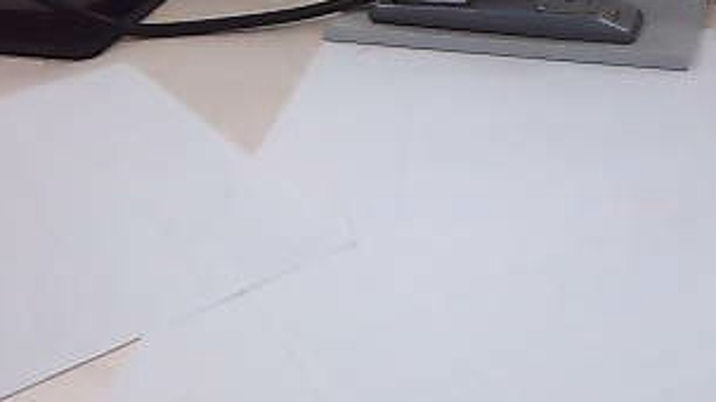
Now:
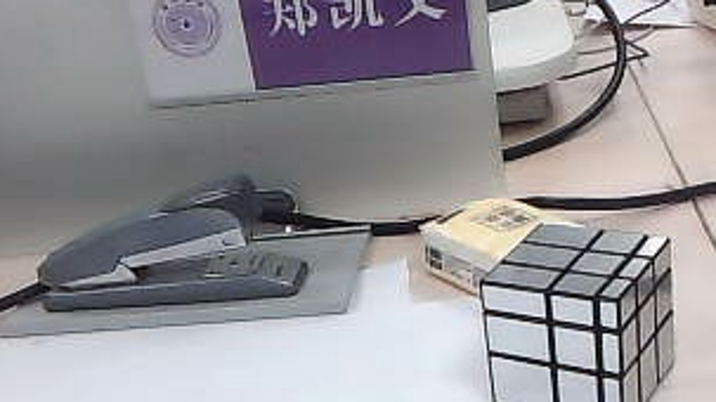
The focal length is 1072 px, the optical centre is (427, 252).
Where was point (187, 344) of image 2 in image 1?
[518, 74]
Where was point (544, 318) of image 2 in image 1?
out of view
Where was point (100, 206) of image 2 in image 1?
out of view
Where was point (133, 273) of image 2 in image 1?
out of view
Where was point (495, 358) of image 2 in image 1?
out of view
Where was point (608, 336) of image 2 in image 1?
out of view
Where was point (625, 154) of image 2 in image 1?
out of view
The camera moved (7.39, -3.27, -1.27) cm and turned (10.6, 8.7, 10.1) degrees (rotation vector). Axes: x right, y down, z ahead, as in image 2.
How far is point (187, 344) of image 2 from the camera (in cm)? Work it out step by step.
Match in image 1: (518, 74)
Lens distortion: small
Corrected for the turn = (518, 74) rotated by (-10.6, -8.7, -10.1) degrees = (340, 275)
Parallax in x = 340 - 187 = 153 px
Pixels from centre = 340 - 427 = -87 px
Depth = (focal length · move right - pixels from centre · move ahead) / parallax = (1072 · 7.39 - (-87) · (-1.27)) / 153 = (7922.08 - 110.49) / 153 = 7811.59 / 153 = 51.1 cm
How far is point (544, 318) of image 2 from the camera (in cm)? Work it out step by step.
Match in image 1: out of view, so can't triangulate
Depth ≈ 40.2 cm
